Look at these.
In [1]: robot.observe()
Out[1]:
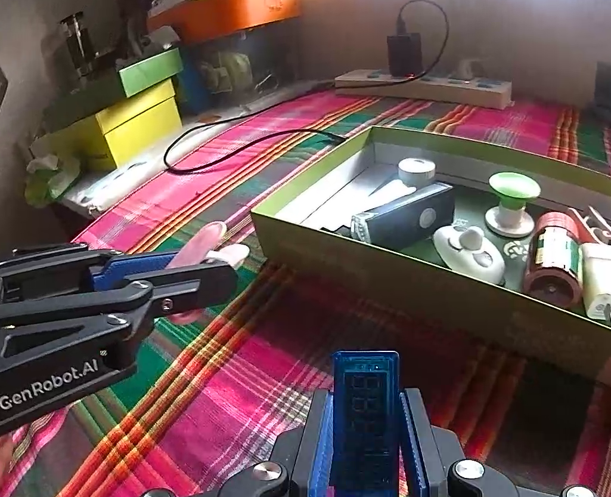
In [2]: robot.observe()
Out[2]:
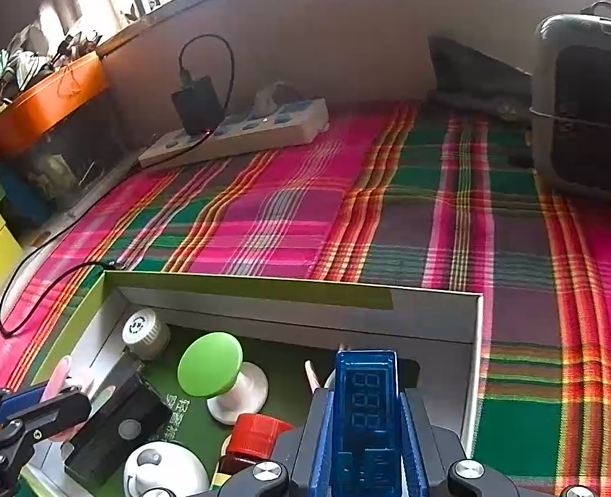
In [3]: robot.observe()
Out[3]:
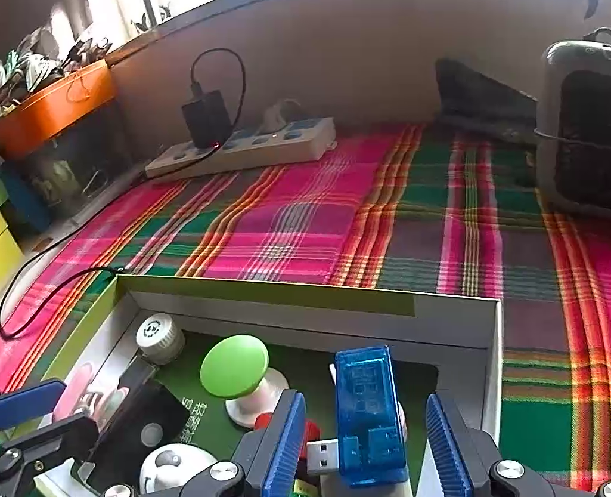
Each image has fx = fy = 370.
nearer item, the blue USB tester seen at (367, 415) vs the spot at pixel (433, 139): blue USB tester seen at (367, 415)
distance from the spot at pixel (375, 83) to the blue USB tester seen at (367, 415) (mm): 402
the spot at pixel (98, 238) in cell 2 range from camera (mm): 375
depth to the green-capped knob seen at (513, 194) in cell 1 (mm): 191
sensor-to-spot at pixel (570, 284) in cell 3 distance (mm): 176
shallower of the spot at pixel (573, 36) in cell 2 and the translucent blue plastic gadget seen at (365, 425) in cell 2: translucent blue plastic gadget seen at (365, 425) in cell 2
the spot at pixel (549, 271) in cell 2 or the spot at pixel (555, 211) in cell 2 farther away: spot at pixel (555, 211) in cell 2
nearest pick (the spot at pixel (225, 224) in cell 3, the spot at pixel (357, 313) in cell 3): spot at pixel (357, 313) in cell 3
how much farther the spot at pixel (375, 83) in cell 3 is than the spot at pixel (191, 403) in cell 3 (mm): 236
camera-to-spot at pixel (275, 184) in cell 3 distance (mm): 360
